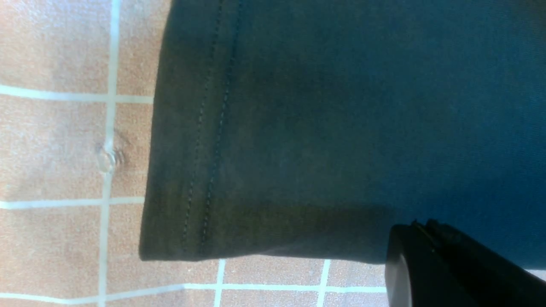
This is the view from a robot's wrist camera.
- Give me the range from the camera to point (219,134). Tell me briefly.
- 0.127 metres from the camera.
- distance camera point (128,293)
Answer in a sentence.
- Point (128,293) sits about 0.163 metres away.
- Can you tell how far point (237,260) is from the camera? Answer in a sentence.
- That's 0.163 metres.
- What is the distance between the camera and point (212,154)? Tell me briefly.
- Looks like 0.127 metres.
